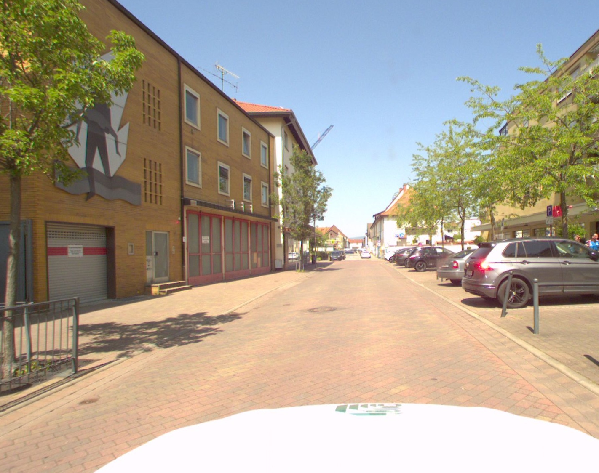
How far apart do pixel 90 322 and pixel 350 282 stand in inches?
448

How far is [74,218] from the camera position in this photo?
13.3 meters

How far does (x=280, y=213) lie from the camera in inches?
1246

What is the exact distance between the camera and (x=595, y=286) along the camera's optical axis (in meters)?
8.52

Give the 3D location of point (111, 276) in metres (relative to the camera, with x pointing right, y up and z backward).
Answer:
(-6.13, -1.35, -14.85)

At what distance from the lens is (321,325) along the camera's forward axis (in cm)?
841

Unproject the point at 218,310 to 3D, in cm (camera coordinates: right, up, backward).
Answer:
(-218, -207, -1188)

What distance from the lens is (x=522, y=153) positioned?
1294 cm

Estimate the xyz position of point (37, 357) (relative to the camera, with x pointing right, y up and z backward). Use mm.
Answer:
(-4017, -1884, -7077)

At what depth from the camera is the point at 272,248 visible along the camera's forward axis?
30765 mm

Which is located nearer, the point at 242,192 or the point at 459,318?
the point at 459,318

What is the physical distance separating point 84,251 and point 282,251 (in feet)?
60.1

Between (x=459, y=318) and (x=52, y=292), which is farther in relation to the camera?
(x=52, y=292)

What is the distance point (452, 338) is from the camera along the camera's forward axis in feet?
20.8

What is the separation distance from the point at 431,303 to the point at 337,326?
3746 mm

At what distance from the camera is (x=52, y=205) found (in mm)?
12620

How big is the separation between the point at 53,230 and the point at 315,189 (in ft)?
62.5

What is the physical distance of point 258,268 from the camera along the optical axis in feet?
91.2

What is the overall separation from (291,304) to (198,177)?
10491mm

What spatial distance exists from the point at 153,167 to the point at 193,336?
34.4 feet

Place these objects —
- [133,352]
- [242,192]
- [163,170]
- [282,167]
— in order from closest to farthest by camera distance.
1. [133,352]
2. [163,170]
3. [242,192]
4. [282,167]

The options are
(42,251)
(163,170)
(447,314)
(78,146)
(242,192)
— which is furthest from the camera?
(242,192)

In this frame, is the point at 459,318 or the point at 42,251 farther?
the point at 42,251
